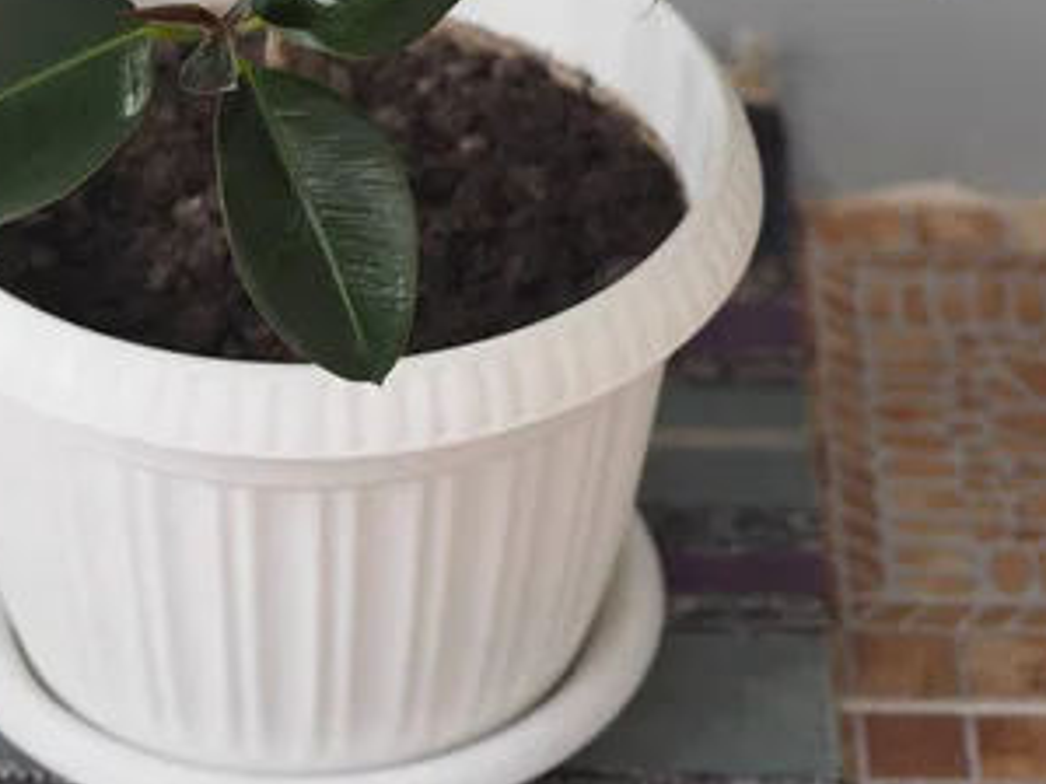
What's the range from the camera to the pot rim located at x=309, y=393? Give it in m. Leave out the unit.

1.364

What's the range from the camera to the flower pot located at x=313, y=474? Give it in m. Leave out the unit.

1.387

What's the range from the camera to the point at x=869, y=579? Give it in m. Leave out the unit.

1.634

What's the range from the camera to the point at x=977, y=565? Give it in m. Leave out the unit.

1.641

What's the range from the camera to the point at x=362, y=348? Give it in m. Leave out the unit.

1.281

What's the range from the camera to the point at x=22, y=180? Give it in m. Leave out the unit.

1.290

